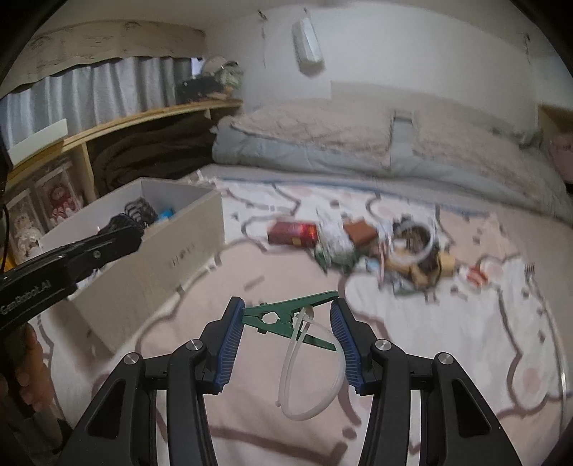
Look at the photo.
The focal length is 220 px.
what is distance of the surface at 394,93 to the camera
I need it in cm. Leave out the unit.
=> 86.6
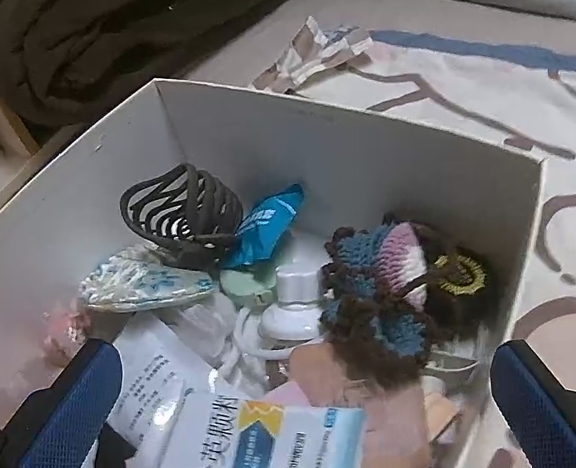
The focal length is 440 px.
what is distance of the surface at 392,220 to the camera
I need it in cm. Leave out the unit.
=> 24.6
